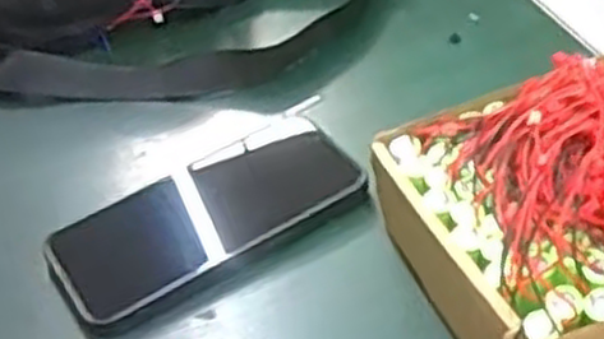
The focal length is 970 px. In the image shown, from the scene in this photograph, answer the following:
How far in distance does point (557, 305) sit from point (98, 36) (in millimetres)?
369

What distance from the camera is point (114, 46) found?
0.623 meters

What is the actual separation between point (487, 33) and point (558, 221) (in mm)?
235

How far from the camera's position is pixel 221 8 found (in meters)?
0.636

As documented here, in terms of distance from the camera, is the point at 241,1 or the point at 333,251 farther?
the point at 241,1

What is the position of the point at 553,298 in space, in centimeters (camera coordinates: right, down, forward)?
(9.2, 4.8, 35.0)

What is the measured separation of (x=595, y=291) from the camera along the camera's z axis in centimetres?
35.1

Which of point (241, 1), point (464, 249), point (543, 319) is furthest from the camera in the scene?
point (241, 1)

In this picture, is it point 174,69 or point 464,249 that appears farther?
point 174,69

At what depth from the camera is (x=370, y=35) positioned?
586mm

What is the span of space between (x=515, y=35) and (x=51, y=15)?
0.283 meters

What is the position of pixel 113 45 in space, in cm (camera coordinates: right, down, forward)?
(-11.7, -7.8, 62.2)

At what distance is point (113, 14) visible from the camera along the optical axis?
0.614 m

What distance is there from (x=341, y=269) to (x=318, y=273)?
1.1cm

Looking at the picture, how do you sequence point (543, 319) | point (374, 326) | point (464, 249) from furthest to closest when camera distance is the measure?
point (374, 326) > point (464, 249) > point (543, 319)

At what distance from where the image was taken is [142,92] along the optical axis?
571mm

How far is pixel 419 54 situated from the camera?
0.575 meters

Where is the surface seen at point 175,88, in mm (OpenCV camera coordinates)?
(-72, -47, 570)

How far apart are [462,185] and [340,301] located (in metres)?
0.081

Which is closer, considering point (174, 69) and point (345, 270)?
point (345, 270)

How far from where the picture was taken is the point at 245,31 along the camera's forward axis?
2.046ft

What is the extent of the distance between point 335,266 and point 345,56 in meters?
0.166

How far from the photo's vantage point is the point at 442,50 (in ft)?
1.881
